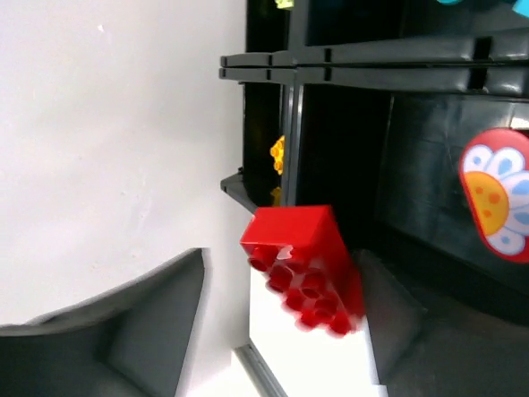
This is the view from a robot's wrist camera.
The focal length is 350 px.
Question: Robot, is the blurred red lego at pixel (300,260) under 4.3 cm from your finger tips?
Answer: yep

